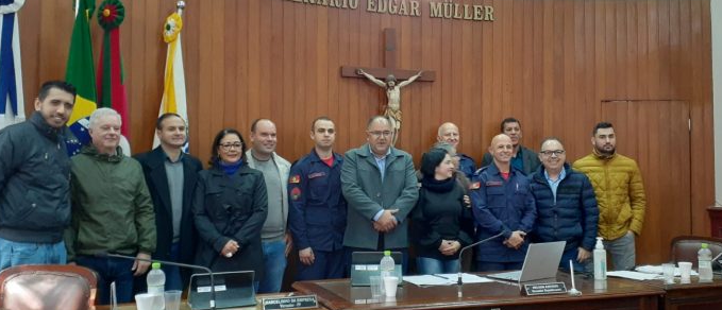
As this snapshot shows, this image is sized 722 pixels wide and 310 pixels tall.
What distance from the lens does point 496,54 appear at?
5.60 m

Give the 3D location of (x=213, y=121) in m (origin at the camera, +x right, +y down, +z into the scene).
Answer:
(-1.05, -0.24, 4.68)

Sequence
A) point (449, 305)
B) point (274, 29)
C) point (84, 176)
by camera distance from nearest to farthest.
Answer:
point (449, 305)
point (84, 176)
point (274, 29)

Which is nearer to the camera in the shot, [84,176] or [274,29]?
[84,176]

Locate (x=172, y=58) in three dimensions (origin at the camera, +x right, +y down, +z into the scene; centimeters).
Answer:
(-125, -64, 439)

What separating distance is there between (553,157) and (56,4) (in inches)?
130

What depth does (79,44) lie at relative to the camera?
3899mm

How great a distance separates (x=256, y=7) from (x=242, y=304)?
114 inches

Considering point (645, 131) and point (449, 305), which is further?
point (645, 131)

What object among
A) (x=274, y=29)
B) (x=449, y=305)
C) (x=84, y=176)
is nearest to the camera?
(x=449, y=305)

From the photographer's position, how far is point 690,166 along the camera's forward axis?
568cm

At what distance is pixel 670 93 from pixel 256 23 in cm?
364

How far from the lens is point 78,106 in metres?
3.78

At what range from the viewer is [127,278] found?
331 centimetres

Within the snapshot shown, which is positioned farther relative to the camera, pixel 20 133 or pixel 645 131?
pixel 645 131

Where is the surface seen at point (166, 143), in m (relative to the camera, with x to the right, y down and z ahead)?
(-1.08, -0.06, 3.64)

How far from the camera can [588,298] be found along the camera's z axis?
282cm

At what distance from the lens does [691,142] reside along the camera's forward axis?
568 cm

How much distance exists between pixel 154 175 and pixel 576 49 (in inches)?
152

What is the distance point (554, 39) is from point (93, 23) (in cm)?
373

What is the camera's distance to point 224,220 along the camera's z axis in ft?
11.5

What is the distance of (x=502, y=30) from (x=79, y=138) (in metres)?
3.52

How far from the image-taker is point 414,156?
529 cm
